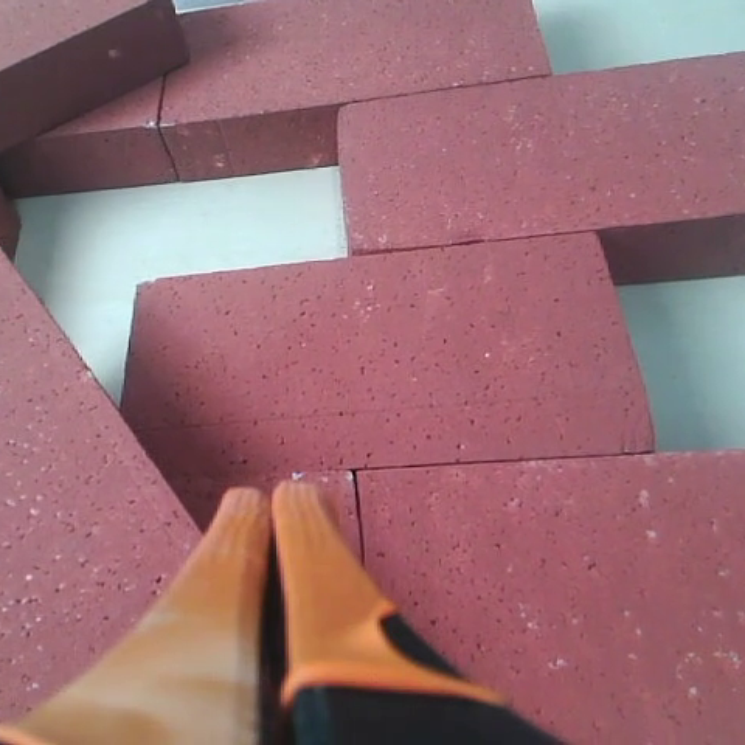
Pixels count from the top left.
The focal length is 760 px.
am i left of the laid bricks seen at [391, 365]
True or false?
true
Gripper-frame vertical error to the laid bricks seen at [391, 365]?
6.3 centimeters down
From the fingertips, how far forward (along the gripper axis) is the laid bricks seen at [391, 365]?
22.5 centimeters
